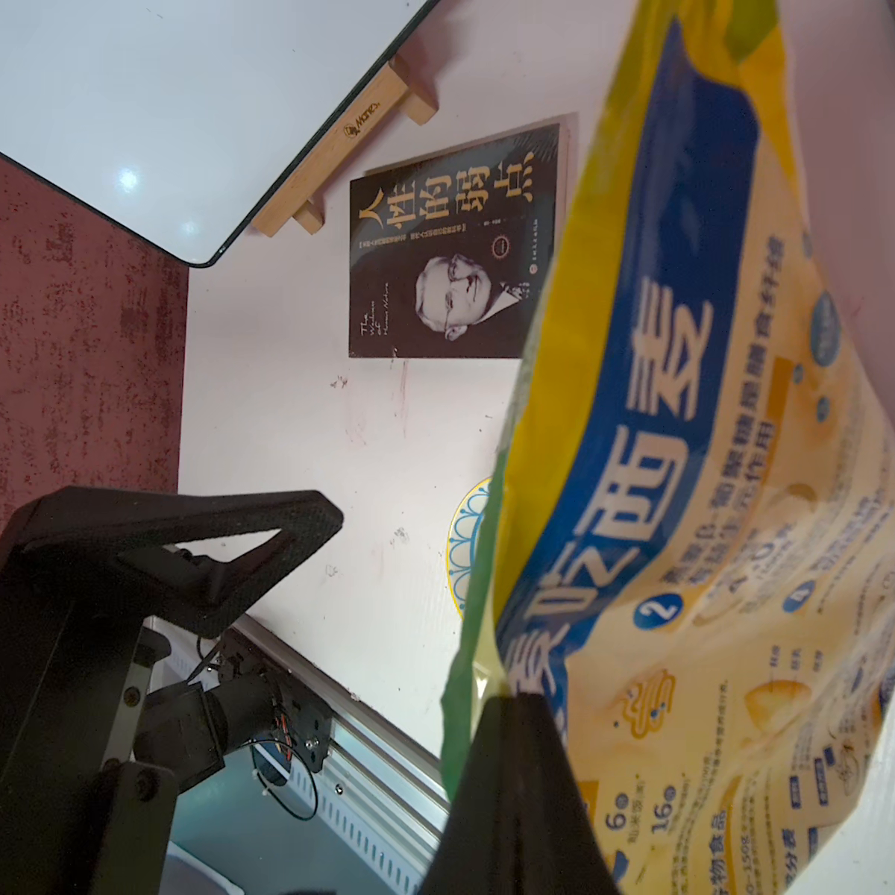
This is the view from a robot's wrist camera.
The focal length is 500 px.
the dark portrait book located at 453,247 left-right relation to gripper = left
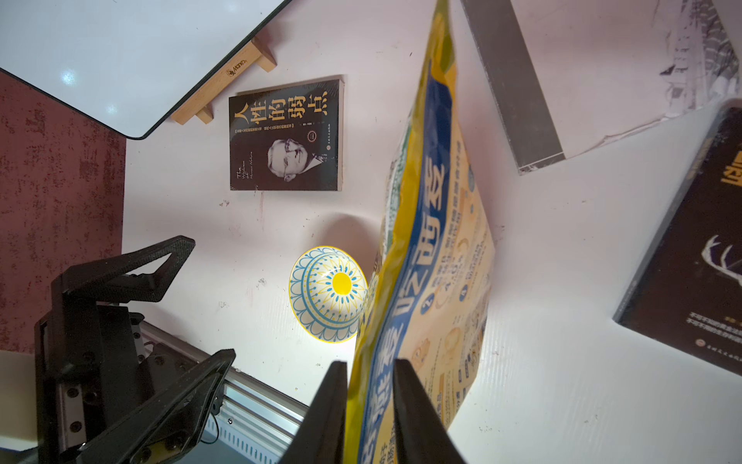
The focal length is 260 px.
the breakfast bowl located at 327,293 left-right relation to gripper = left
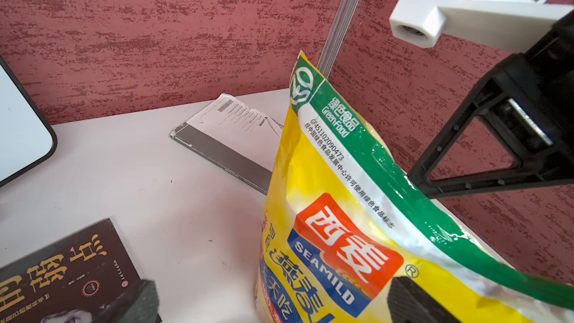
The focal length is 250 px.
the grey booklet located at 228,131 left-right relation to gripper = left
